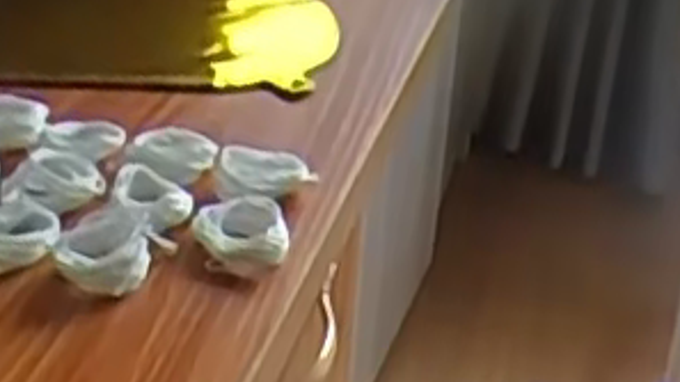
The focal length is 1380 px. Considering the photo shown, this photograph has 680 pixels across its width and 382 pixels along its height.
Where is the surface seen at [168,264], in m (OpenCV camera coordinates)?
(-0.053, 0.023, 0.426)

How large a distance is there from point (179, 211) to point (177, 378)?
8.2 cm

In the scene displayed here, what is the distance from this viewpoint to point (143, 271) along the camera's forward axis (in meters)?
0.42

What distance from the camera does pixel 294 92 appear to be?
0.55m

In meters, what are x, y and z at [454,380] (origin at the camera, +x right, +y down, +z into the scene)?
(0.135, 0.224, 1.615)

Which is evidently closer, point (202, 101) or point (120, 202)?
point (120, 202)

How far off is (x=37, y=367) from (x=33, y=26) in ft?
1.09

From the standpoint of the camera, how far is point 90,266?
41.1cm

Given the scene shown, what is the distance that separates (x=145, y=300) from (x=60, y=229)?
0.150ft

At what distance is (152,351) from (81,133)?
0.11 m

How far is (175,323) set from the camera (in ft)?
1.32

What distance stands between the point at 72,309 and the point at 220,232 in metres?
0.05

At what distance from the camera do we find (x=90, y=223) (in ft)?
1.41

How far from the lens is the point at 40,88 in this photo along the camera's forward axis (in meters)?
0.53

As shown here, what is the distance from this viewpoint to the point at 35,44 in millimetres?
684

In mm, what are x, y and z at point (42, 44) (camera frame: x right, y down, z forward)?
(-146, -72, 682)

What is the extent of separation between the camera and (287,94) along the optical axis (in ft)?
1.80

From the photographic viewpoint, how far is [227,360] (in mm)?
385

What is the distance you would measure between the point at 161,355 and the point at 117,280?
3.6 cm
